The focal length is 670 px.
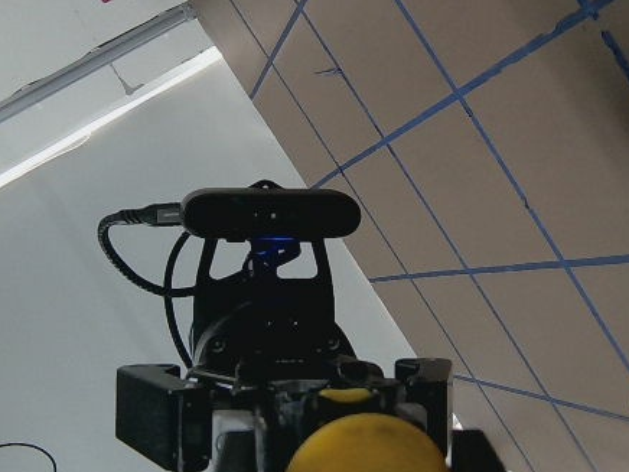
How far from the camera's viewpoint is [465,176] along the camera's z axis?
2.893ft

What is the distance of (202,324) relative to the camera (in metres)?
0.320

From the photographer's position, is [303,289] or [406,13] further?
[406,13]

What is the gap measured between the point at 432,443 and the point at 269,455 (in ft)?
0.165

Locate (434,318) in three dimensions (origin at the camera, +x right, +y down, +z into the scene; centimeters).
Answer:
(22.8, 15.6, 128.1)

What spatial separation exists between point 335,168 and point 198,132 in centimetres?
138.5

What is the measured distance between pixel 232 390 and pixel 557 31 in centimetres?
51.0

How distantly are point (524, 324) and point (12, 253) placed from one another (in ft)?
6.357

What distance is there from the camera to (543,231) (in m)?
0.806

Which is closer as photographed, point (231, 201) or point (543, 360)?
point (231, 201)

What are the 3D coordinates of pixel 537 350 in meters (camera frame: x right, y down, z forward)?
(0.327, 0.167, 0.993)

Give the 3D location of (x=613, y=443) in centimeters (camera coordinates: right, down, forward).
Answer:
(42.1, 29.2, 95.5)

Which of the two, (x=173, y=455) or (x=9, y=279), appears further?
(x=9, y=279)

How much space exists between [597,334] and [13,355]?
2057 mm

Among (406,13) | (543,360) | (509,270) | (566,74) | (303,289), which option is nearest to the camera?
(303,289)

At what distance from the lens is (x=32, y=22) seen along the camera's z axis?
2.449m

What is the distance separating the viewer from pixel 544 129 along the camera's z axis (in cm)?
69.4

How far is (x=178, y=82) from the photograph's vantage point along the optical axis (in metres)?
2.535

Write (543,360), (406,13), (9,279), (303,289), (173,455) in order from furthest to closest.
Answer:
(9,279) → (543,360) → (406,13) → (303,289) → (173,455)

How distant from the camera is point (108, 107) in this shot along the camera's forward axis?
2447mm

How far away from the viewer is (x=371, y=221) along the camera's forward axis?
1.266m

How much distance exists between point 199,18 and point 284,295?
1267 millimetres

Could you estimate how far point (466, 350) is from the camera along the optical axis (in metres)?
1.230
